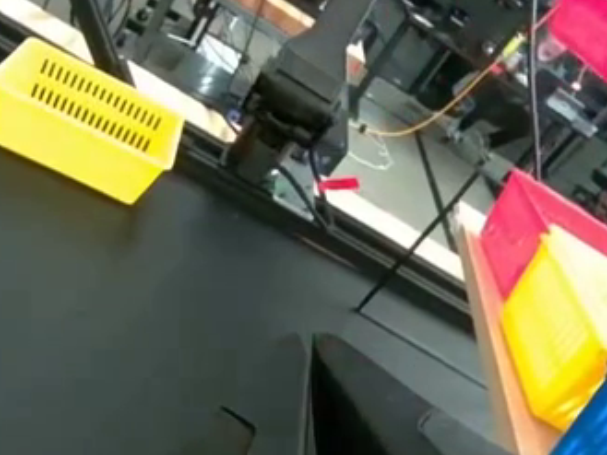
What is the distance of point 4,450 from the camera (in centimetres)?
29.0

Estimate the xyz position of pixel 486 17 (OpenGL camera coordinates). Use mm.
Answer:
(1106, 1276, -3804)

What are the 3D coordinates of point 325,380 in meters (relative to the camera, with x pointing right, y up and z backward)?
(0.003, -0.023, -0.089)

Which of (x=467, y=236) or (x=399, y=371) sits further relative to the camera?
(x=399, y=371)

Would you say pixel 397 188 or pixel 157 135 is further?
pixel 397 188

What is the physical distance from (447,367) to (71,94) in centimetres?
45.3

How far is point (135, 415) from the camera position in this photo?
0.353 meters

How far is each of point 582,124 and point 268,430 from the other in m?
4.411

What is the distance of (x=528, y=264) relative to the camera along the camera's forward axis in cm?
39.8

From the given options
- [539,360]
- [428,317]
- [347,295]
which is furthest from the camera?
[428,317]

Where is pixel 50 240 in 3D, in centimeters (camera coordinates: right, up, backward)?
(-18.6, -0.9, -43.1)

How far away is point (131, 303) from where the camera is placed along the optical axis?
0.428 meters

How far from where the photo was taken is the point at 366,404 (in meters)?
0.076

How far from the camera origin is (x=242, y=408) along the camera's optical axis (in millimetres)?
74

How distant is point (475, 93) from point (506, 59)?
0.863 ft

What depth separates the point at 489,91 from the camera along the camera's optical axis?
3.921 m

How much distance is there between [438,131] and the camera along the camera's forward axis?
412.3cm

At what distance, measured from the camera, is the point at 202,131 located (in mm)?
670

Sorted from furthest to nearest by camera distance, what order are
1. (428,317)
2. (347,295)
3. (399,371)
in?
(428,317)
(347,295)
(399,371)

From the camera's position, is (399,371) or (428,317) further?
(428,317)

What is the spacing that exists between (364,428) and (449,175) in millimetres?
3788

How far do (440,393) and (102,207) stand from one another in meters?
0.352

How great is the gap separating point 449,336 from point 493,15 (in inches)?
140.48
